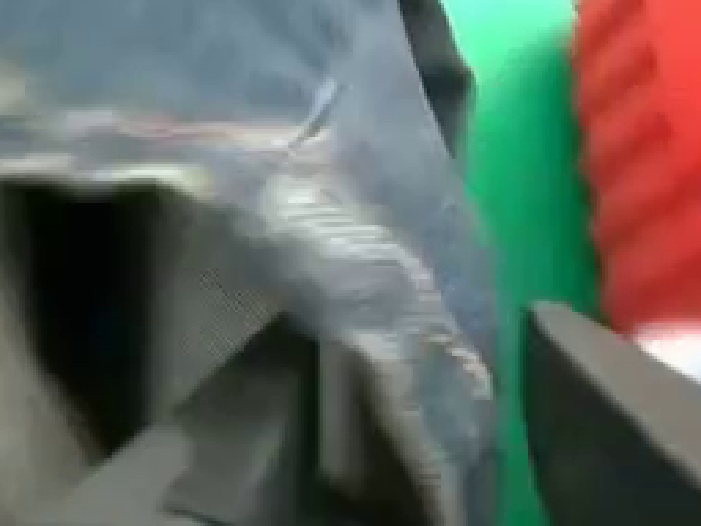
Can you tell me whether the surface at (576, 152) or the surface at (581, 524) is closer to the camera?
The surface at (581, 524).

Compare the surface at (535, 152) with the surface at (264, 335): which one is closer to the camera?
The surface at (264, 335).

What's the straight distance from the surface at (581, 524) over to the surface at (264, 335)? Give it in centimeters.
About 3.8 cm.

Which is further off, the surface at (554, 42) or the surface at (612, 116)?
The surface at (554, 42).

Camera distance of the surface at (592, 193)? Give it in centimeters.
About 38.1 cm.

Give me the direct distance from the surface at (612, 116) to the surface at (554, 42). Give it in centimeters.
About 7.7 cm.

